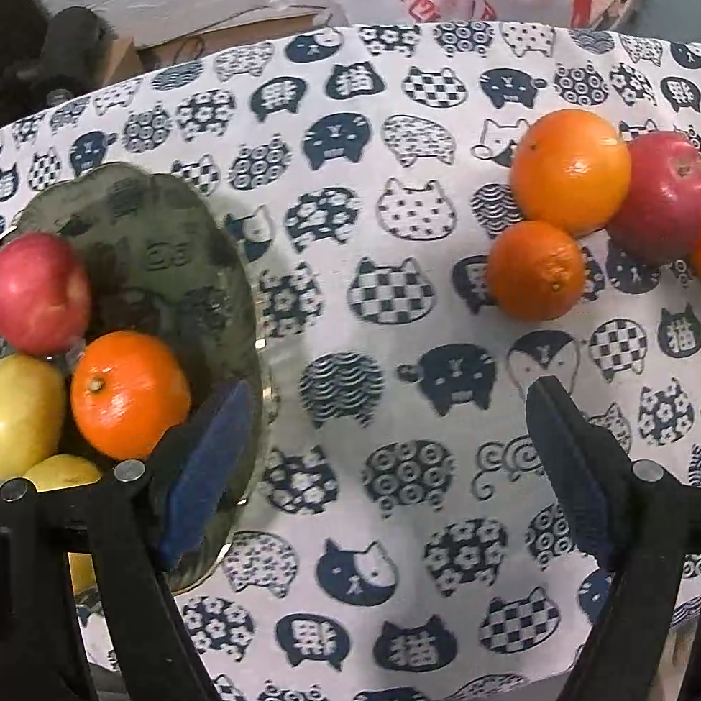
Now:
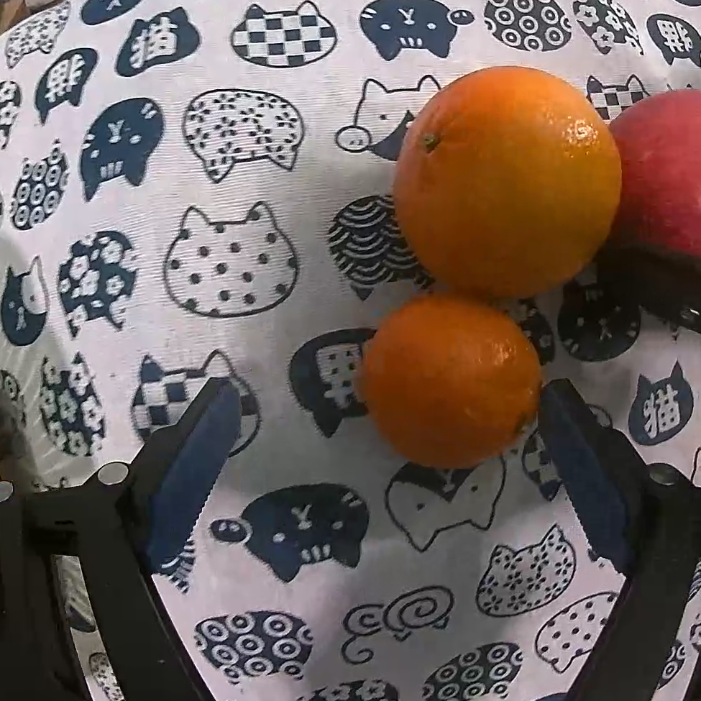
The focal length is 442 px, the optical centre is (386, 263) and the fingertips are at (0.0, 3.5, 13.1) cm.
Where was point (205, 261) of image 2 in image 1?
[401, 208]
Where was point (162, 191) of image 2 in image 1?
[372, 168]
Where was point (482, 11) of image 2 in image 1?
[552, 80]
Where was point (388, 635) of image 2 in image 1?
[505, 474]
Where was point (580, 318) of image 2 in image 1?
[619, 266]
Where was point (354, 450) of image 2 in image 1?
[488, 326]
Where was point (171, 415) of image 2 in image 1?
[379, 293]
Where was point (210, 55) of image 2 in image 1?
[392, 94]
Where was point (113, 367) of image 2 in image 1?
[336, 267]
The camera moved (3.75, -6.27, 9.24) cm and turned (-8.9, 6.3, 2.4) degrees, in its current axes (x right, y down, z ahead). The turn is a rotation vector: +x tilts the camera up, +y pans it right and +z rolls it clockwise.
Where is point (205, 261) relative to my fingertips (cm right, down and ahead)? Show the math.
Match in image 1: (401, 208)
Lens distortion: too large to triangulate
Estimated depth ≈ 13.0 cm
Right of the camera ≈ -5.7 cm
Down from the camera ≈ -0.1 cm
Offset = (right, down, depth) - fingertips = (-5.7, -0.1, 13.0) - (0.0, 3.5, 13.1) = (-5.7, -3.6, -0.1) cm
Would closing now pinch that exact spot? no
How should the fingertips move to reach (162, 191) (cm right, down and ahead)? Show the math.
Match in image 1: (372, 168)
Lens distortion: too large to triangulate
Estimated depth ≈ 13.0 cm
Right of the camera ≈ -7.3 cm
Down from the camera ≈ -2.3 cm
Offset = (right, down, depth) - fingertips = (-7.3, -2.3, 13.0) - (0.0, 3.5, 13.1) = (-7.3, -5.8, -0.1) cm
Would closing now pinch that exact spot? no
